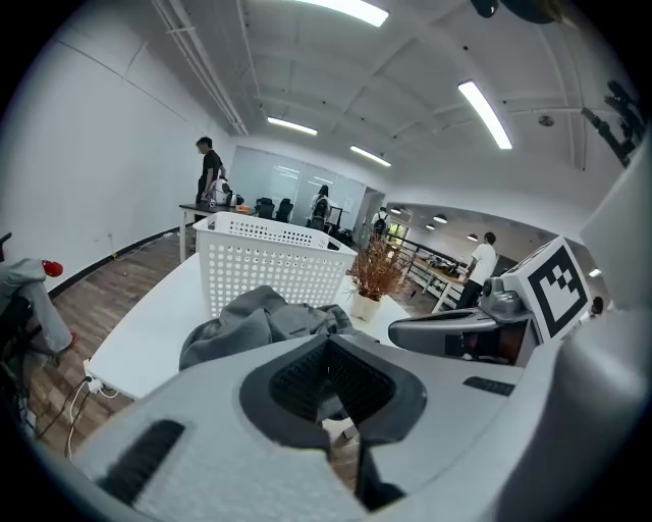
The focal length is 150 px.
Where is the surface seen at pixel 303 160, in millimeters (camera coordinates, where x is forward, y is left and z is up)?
(4258, 726, 3135)

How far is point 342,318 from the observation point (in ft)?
1.09

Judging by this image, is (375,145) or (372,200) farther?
(372,200)

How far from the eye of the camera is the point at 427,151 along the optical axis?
3289mm

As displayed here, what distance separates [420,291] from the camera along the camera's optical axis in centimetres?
339.6

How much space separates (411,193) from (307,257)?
5446 mm

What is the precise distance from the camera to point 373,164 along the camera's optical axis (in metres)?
4.72

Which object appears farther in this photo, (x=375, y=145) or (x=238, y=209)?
(x=375, y=145)

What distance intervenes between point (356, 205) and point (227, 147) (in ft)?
14.71

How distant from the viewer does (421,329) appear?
0.404ft

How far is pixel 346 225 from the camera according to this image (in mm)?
5346

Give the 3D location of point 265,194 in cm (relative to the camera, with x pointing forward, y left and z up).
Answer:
(435.3, 188.6, 207.5)

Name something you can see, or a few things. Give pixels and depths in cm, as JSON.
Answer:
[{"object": "clothes", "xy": [256, 319], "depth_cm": 16.3}, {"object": "basket", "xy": [267, 268], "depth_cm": 28.6}]

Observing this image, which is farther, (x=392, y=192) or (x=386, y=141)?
(x=392, y=192)

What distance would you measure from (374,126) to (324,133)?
162.0 centimetres

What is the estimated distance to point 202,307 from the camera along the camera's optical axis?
316 mm

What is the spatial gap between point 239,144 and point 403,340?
567.3cm

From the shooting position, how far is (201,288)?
1.233 feet
